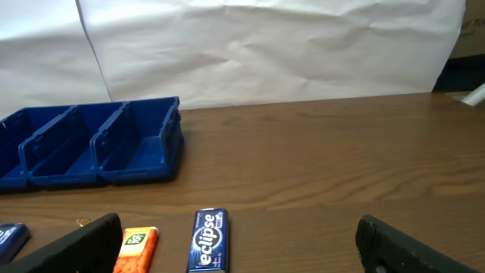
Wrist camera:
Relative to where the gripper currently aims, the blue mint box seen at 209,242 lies 1.4 inches to the left and 5.6 inches down.
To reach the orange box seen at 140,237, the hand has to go left.
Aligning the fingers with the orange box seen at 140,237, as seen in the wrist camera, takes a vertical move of 6.1 inches down.
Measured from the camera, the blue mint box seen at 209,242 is 10.2 inches away.
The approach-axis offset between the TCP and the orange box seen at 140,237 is 4.5 inches.
